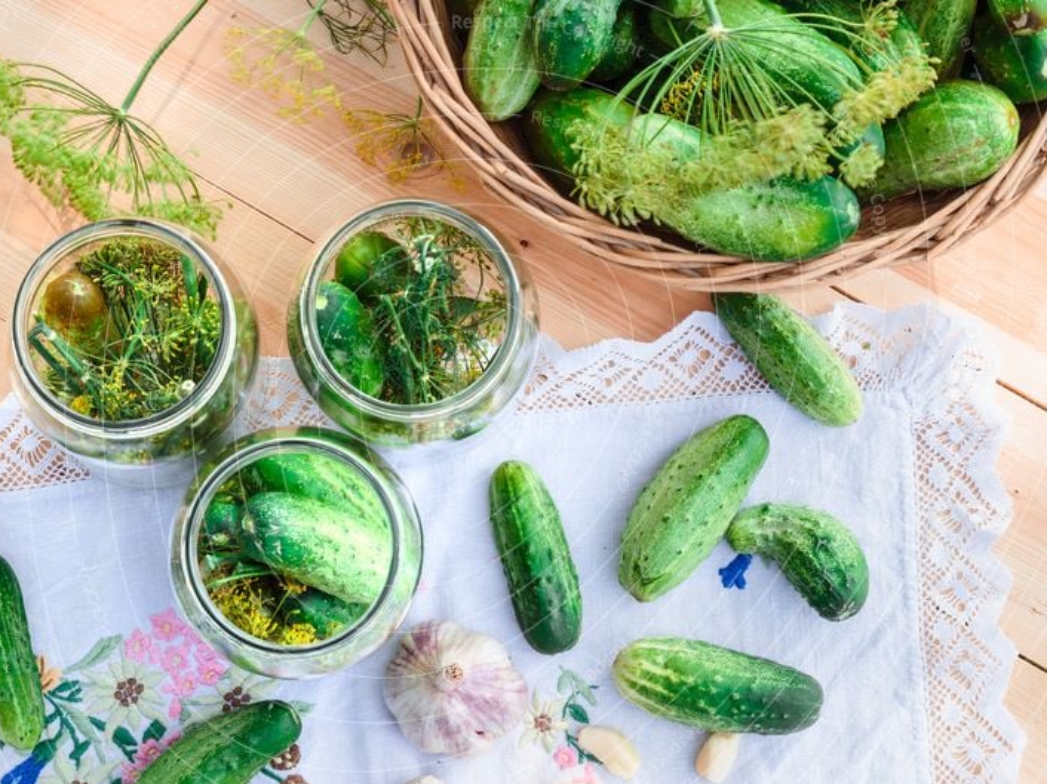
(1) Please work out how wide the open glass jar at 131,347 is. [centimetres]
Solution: About 9.9 cm across.
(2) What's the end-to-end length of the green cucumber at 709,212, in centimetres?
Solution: That's around 13.7 cm.
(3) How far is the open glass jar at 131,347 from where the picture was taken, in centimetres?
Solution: Approximately 64.2 cm.
